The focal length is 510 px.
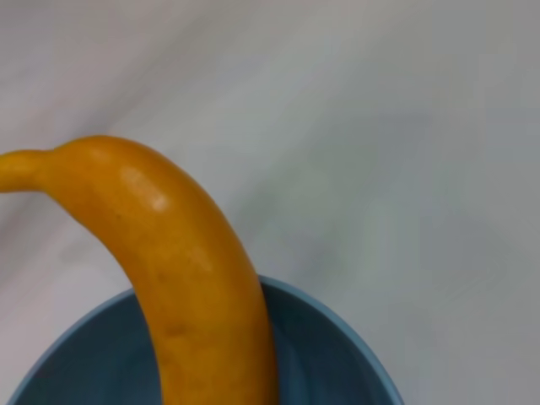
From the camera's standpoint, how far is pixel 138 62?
0.46 m

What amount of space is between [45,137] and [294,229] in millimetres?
243

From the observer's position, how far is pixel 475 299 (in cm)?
25.3

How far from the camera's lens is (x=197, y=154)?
1.203 ft

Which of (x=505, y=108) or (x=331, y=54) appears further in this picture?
(x=331, y=54)

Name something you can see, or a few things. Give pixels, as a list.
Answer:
- bowl [330,345]
- banana [186,278]

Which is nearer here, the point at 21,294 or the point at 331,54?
the point at 21,294

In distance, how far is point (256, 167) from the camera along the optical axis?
0.34 metres

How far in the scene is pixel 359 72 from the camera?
38.0cm

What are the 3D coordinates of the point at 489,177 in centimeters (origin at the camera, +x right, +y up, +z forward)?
(12.3, 1.5, 29.6)

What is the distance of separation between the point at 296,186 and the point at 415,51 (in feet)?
0.47

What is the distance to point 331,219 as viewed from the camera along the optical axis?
0.30m

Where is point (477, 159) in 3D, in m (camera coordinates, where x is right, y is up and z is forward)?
(0.120, 0.027, 0.306)

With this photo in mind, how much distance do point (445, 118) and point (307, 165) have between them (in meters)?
0.09

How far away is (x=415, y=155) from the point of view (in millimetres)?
319

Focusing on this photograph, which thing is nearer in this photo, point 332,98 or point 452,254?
point 452,254

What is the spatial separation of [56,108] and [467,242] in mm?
353

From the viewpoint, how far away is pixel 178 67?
1.443ft
